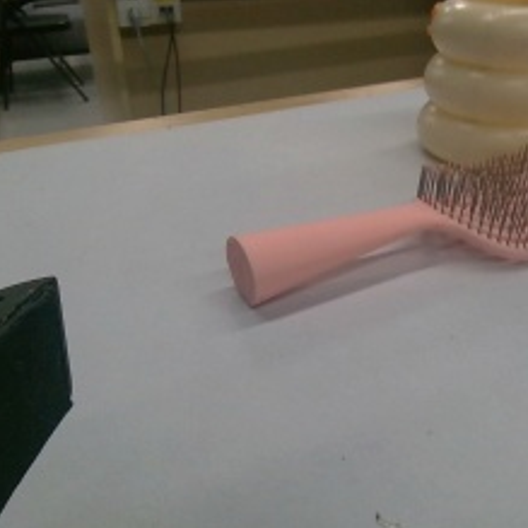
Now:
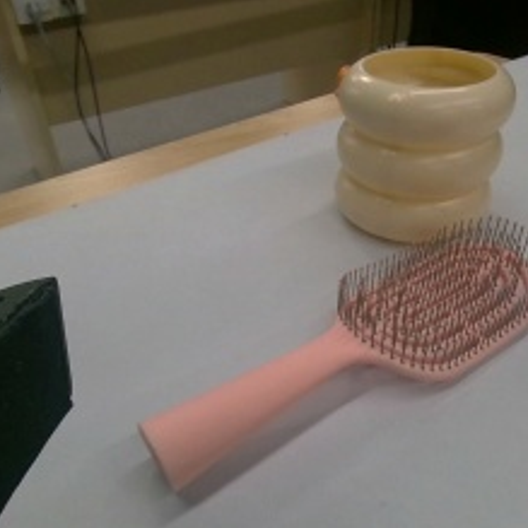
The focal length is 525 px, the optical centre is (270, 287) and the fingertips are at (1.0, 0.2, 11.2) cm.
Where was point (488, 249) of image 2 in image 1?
out of view
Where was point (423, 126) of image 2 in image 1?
[515, 43]
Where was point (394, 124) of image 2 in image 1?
[486, 42]
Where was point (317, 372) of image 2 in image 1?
[395, 227]
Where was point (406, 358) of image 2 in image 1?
[482, 232]
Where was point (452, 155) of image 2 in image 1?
out of view
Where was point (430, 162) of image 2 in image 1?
[517, 85]
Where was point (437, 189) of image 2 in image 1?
[521, 115]
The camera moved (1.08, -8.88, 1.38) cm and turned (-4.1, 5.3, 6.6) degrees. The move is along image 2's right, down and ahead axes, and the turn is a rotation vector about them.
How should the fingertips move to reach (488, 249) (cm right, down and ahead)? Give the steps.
Match in image 1: out of view, so can't triangulate
Depth ≈ 31.8 cm
Right of the camera = (x − centre x) × depth / focal length = (488 − 270) × 31.8 / 525 = 13.2 cm
Down from the camera = (y − centre y) × depth / focal length = (249 − 287) × 31.8 / 525 = -2.3 cm
From the fingertips = (right, down, depth) − fingertips = (13.2, -2.3, 31.8) − (1.0, 0.2, 11.2) = (12.2, -2.5, 20.6) cm
Would the fingertips close on that exact spot? no
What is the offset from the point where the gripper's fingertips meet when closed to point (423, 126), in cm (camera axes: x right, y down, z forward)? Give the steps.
Match in image 1: (515, 43)
Lens distortion: small
Corrected for the turn = (515, 43) rotated by (4.1, -5.3, -6.6) degrees = (435, -19)
Parallax in y = -19 − 126 = -145 px
Pixels from centre = -19 − 287 = -306 px
Depth = (focal length × move down − pixels from centre × move ahead) / parallax = (525 × (-8.88) − (-306) × 1.38) / (-145) = (-4662 − (-422.28)) / (-145) = -4239.72 / (-145) = 29.2 cm
Right of the camera = (x − centre x) × depth / focal length = (423 − 270) × 29.2 / 525 = 8.5 cm
Down from the camera = (y − centre y) × depth / focal length = (126 − 287) × 29.2 / 525 = -9.0 cm
From the fingertips = (right, down, depth) − fingertips = (8.5, -9.0, 29.2) − (1.0, 0.2, 11.2) = (7.5, -9.2, 18.0) cm
Would the fingertips close on that exact spot? no
